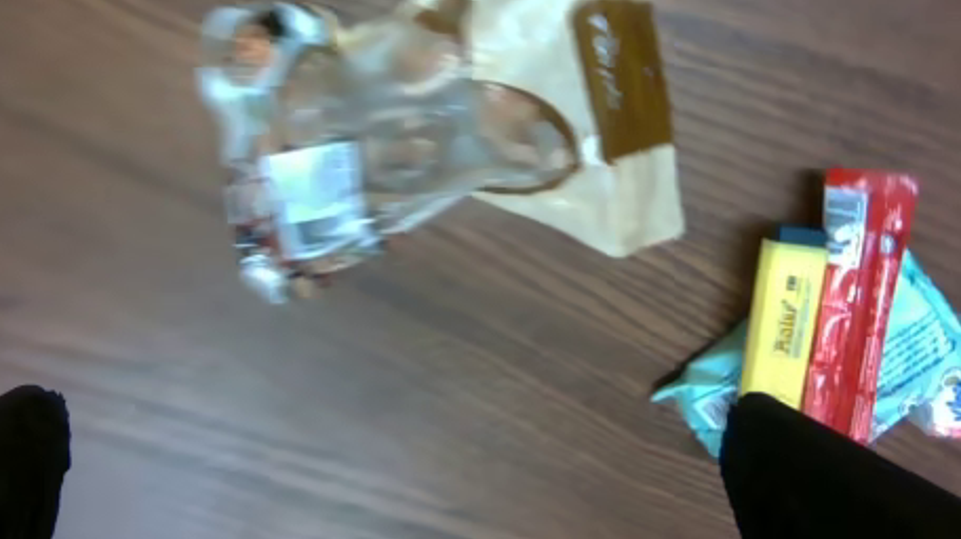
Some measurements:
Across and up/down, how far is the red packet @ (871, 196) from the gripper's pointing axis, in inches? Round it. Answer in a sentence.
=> The sideways and vertical offset from the gripper's axis to the red packet @ (871, 196) is 8 in right and 2 in down.
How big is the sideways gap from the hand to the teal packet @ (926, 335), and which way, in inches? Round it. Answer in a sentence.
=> The lateral move that lines the hand up with the teal packet @ (926, 335) is 9 in right.
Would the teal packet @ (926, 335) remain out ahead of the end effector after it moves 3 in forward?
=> Yes.
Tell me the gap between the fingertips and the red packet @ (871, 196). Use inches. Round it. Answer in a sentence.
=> From the fingertips, the distance to the red packet @ (871, 196) comes to 11 in.
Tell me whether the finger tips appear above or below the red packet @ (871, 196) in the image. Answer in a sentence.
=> In the image, the finger tips are below the red packet @ (871, 196).
